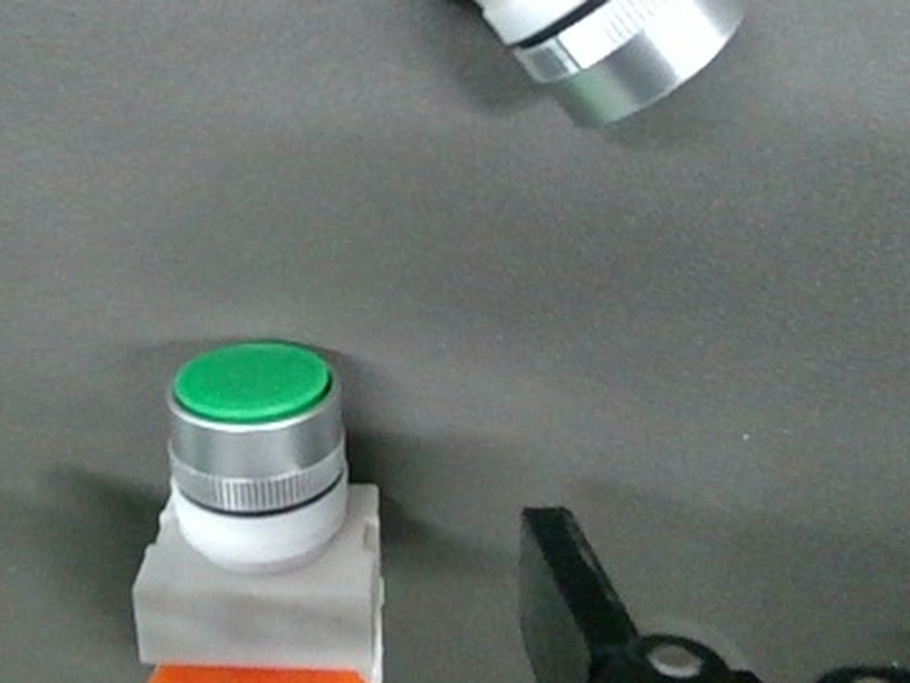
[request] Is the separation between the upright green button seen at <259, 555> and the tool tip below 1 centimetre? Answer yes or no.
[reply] No.
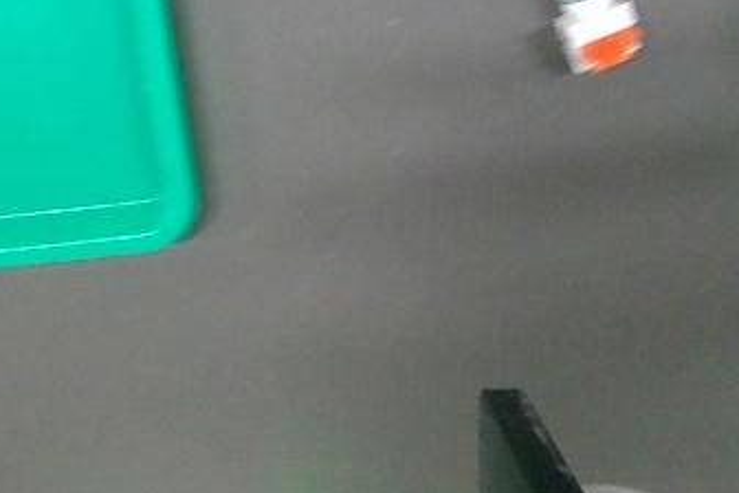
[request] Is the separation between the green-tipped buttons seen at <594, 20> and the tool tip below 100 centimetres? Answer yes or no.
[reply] Yes.
